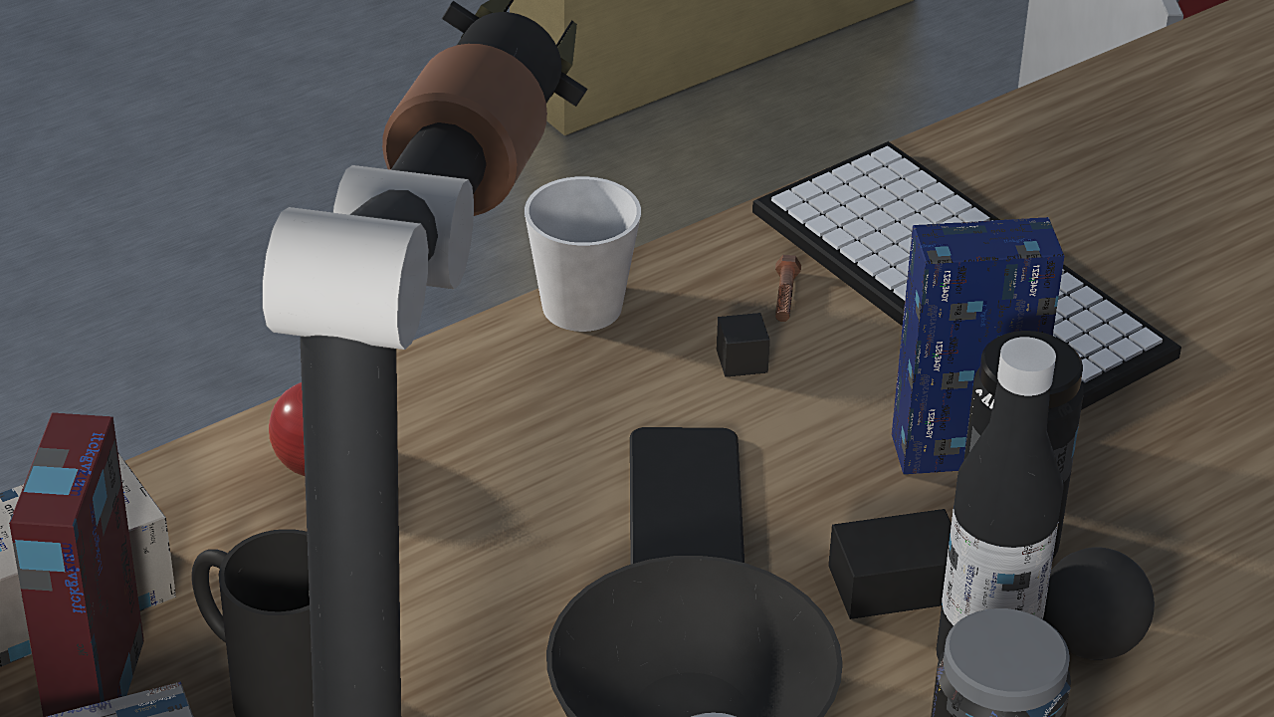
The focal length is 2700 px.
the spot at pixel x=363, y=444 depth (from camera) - 1.1 m.
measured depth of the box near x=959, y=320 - 1.7 m.
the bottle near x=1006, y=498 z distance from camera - 1.5 m.
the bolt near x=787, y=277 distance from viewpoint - 1.9 m.
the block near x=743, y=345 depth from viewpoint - 1.8 m.
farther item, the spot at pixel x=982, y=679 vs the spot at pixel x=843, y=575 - The spot at pixel x=843, y=575.
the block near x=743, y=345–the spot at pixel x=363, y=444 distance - 0.7 m.
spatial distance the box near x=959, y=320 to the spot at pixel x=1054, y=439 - 0.1 m.
